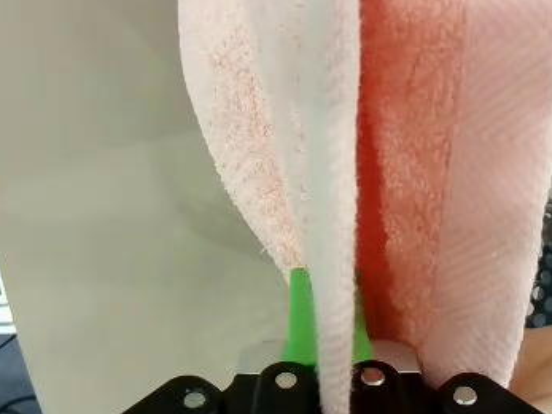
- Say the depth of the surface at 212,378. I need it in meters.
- 0.612 m
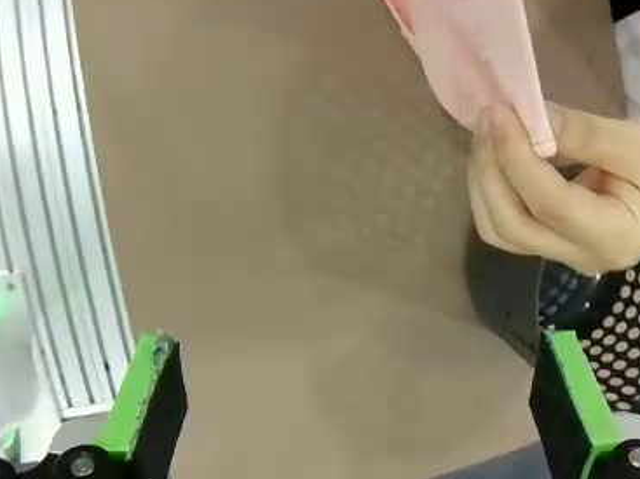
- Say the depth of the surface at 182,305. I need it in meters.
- 0.608 m
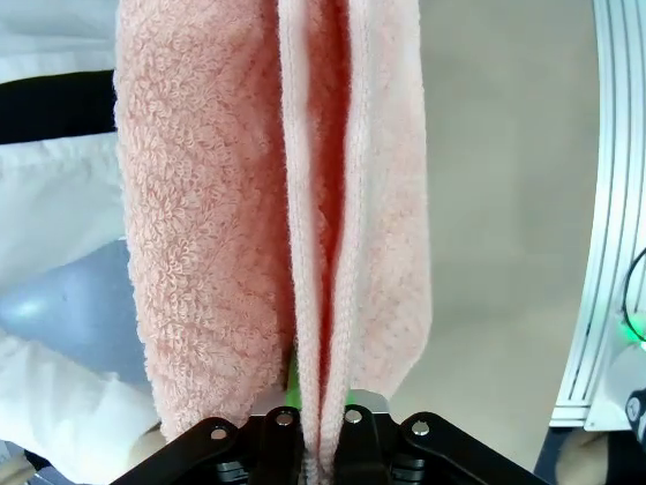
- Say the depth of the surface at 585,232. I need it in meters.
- 0.450 m
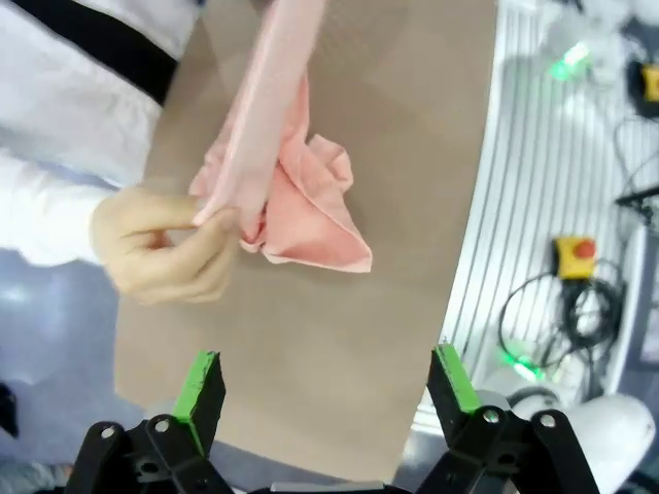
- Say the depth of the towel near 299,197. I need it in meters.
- 0.549 m
